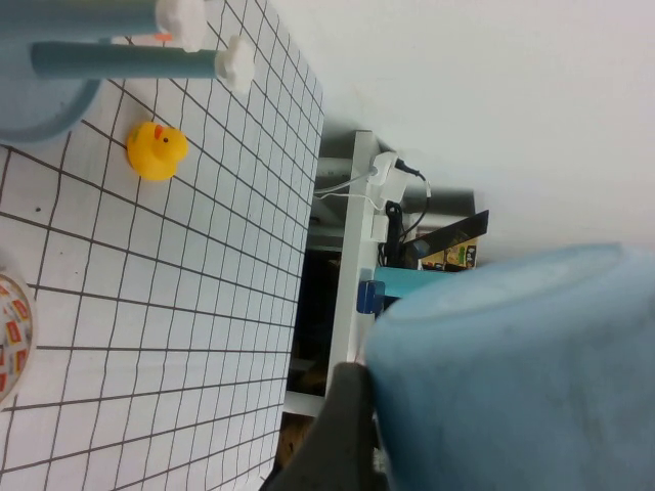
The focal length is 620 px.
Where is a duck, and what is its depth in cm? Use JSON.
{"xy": [158, 147], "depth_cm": 47.0}
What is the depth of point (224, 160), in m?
0.65
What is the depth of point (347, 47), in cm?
86.8
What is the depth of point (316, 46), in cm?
87.4
